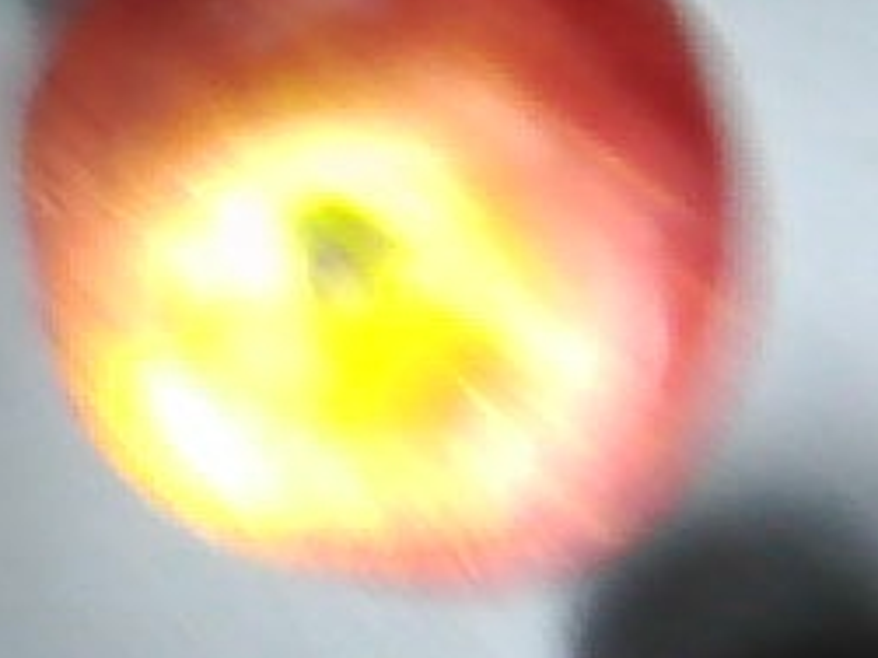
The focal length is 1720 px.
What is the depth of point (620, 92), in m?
0.15
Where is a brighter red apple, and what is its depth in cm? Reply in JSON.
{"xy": [379, 194], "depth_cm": 14.4}
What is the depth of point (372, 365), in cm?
15.0
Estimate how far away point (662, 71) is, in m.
0.15
